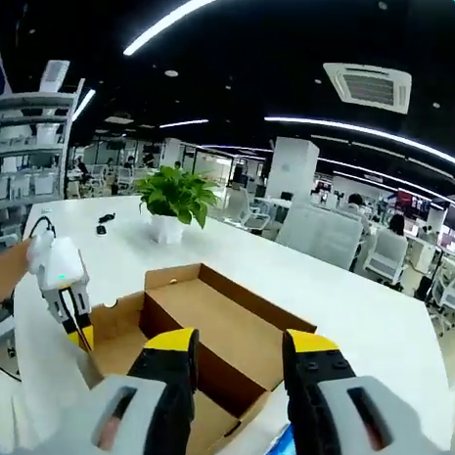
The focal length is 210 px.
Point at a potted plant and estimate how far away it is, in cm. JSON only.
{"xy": [176, 196], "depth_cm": 76.1}
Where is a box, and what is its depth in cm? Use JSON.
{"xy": [240, 325], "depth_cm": 34.3}
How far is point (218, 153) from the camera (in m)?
5.331
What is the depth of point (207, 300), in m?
0.399
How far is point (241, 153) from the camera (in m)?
5.278
